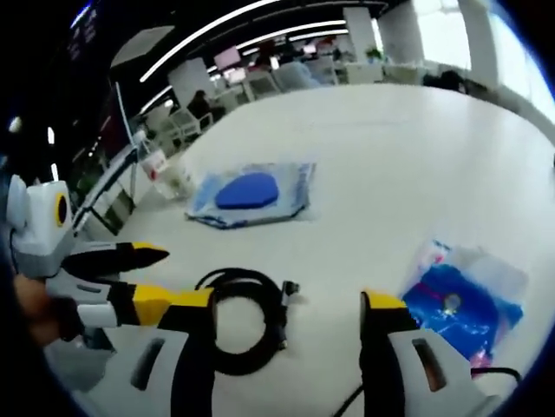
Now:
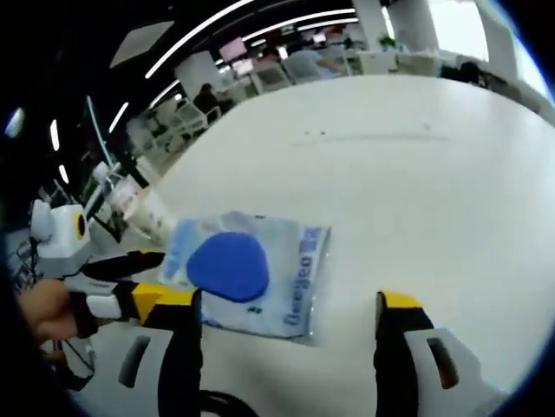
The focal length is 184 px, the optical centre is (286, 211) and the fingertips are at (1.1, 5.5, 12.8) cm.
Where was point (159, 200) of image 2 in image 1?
[189, 161]
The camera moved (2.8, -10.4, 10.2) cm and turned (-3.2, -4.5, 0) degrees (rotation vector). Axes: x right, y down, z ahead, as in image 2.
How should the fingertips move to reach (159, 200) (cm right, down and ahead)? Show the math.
Match in image 1: (189, 161)
Lens distortion: too large to triangulate
Depth ≈ 24.0 cm
Right of the camera ≈ -20.1 cm
Down from the camera ≈ -1.8 cm
From the fingertips = (right, down, depth) − fingertips = (-20.1, -1.8, 24.0) − (1.1, 5.5, 12.8) = (-21.2, -7.3, 11.2) cm
Between the fingers? no
